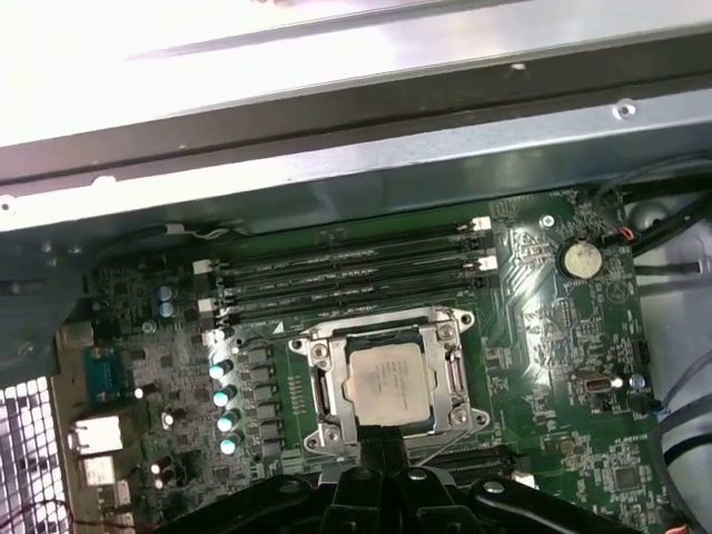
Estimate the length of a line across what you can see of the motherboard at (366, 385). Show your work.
True size ≈ 29.5 cm
Edges: (96, 413), (649, 357)
Size in pixels = √((649 − 96)² + (413 − 357)²) = 556 px
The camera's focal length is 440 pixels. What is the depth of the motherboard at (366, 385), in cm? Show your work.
Depth = focal length × true size ÷ size in pixels = 440 × 29.5 ÷ 556 = 23.3 cm
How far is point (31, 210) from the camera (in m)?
0.098
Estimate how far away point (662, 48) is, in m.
0.092
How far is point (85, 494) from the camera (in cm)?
22.2
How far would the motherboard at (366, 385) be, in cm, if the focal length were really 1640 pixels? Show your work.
Depth = focal length × true size ÷ size in pixels = 1640 × 29.5 ÷ 556 = 87.0 cm
